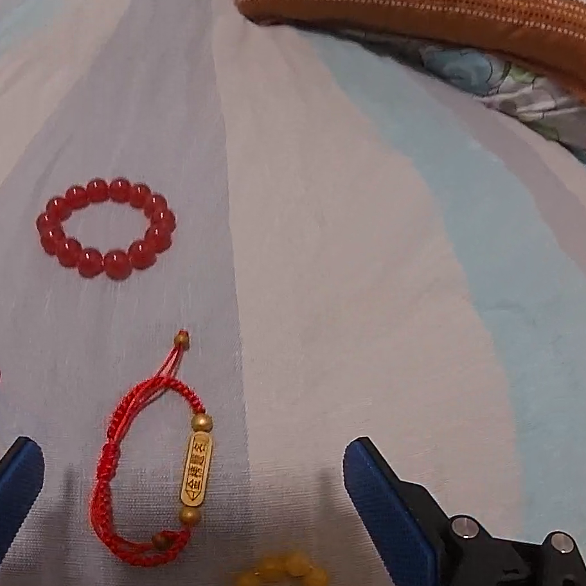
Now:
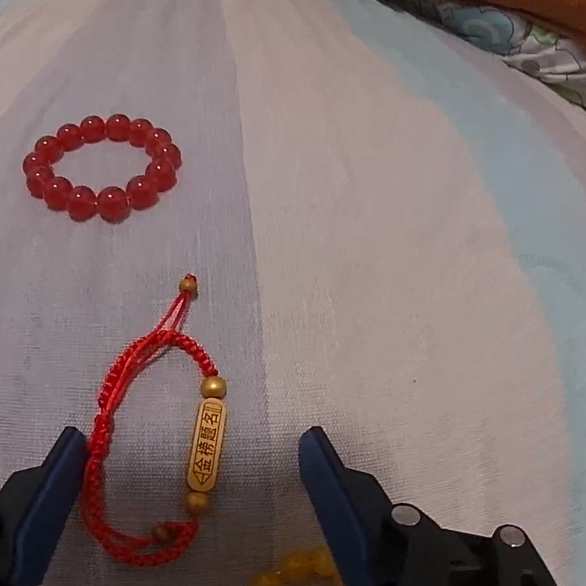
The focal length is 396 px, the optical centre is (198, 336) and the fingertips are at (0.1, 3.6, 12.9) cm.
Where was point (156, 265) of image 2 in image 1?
[154, 320]
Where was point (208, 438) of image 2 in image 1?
[198, 463]
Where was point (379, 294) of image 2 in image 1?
[343, 342]
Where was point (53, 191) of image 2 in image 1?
[65, 250]
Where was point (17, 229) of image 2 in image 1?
[32, 282]
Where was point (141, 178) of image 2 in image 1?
[141, 241]
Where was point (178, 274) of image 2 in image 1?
[173, 328]
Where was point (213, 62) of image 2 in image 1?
[204, 120]
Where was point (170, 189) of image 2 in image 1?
[166, 251]
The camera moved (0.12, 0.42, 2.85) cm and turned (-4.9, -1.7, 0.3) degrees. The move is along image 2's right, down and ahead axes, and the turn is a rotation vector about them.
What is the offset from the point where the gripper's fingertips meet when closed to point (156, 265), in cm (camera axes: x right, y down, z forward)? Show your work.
Same point in image 1: (154, 320)
Lens distortion: small
With the camera's turn undone = (154, 320) rotated by (4.9, 1.7, -0.3) degrees = (165, 286)
Parallax in y = 286 − 265 = 21 px
Pixels from centre = 286 − 336 = -50 px
Depth = (focal length × move down − pixels from centre × move ahead) ÷ parallax = (396 × 0.42 − (-50) × 2.85) ÷ 21 = (166.32 − (-142.5)) ÷ 21 = 308.82 ÷ 21 = 14.7 cm
Right of the camera = (x − centre x) × depth ÷ focal length = (156 − 198) × 14.7 ÷ 396 = -1.6 cm
Down from the camera = (y − centre y) × depth ÷ focal length = (265 − 336) × 14.7 ÷ 396 = -2.6 cm
From the fingertips = (right, down, depth) − fingertips = (-1.6, -2.6, 14.7) − (0.1, 3.6, 12.9) = (-1.7, -6.2, 1.8) cm
Is that point where the fingertips would close? no
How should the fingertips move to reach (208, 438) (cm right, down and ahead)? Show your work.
Same point in image 1: (198, 463)
Lens distortion: too large to triangulate
Estimated depth ≈ 11.5 cm
Right of the camera = (x − centre x) × depth ÷ focal length = (208 − 198) × 11.5 ÷ 396 = 0.3 cm
Down from the camera = (y − centre y) × depth ÷ focal length = (438 − 336) × 11.5 ÷ 396 = 3.0 cm
From the fingertips = (right, down, depth) − fingertips = (0.3, 3.0, 11.5) − (0.1, 3.6, 12.9) = (0.2, -0.6, -1.4) cm
Is that point where the fingertips would close? yes
